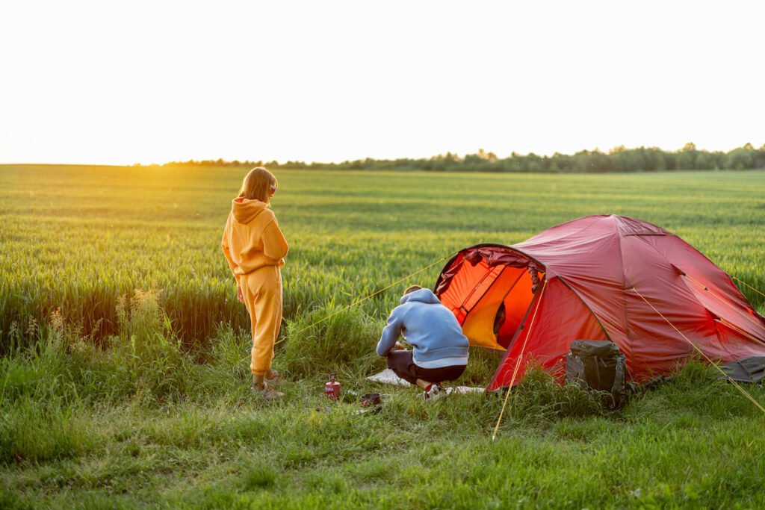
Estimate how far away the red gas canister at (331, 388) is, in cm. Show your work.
Edges: (333, 373), (332, 399)
True span ~ 25.8 cm
Apparent span = sqrt((333 - 332)**2 + (399 - 373)**2) = 26 px
Focal length ~ 600 px
Distance from the camera = focal length * true span / apparent span = 600 * 25.8 / 26 = 595.4 cm
